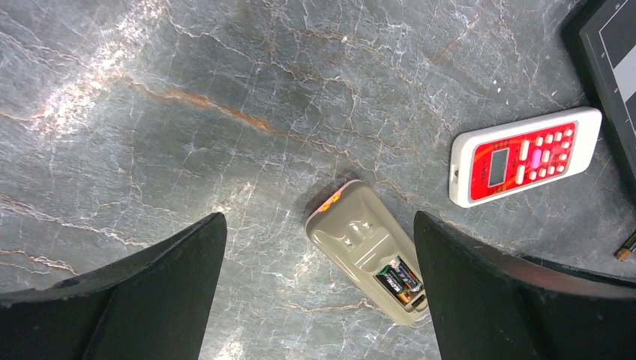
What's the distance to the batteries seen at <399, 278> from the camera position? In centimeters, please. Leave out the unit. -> 22.7
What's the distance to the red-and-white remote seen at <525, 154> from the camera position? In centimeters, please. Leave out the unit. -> 22.9
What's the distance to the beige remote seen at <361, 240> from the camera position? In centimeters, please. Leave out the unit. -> 19.7
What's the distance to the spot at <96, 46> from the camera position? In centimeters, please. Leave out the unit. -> 13.9
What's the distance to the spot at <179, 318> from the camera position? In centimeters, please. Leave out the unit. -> 10.1
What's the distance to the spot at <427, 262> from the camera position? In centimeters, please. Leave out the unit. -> 12.9
